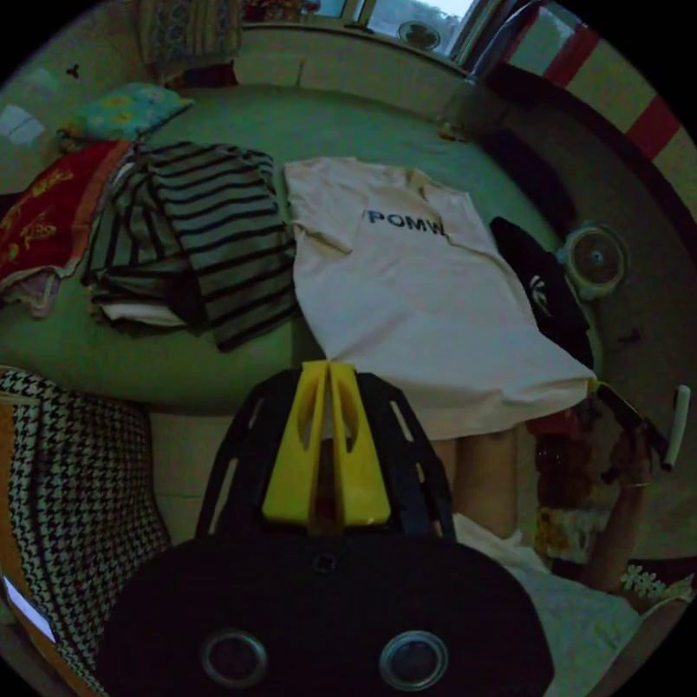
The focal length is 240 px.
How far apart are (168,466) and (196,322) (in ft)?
2.58

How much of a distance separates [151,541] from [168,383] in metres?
0.71

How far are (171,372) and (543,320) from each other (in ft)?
3.32

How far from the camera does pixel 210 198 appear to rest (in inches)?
15.30

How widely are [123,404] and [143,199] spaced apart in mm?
650

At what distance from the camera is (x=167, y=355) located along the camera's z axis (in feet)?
1.30

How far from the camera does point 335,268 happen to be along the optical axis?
0.53m

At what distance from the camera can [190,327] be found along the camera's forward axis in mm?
412

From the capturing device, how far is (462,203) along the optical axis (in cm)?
80.0

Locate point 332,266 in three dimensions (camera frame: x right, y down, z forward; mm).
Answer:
(-34, -182, 527)

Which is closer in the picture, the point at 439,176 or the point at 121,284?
the point at 121,284

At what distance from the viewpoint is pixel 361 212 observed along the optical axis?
2.040 feet

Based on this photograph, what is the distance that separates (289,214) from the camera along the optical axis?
1.825 feet

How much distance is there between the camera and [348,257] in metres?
0.55

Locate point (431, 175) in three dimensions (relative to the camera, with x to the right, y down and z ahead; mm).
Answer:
(346, -716, 846)

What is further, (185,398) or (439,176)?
(439,176)

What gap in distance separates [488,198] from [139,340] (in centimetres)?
137.5

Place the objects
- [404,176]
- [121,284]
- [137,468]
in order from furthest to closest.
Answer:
1. [404,176]
2. [137,468]
3. [121,284]

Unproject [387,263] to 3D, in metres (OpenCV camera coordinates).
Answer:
(0.095, -0.210, 0.579)

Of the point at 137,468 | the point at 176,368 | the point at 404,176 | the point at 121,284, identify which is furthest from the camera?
the point at 404,176

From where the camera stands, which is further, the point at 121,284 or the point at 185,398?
the point at 185,398

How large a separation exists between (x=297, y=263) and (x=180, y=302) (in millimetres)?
243

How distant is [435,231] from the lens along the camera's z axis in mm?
676
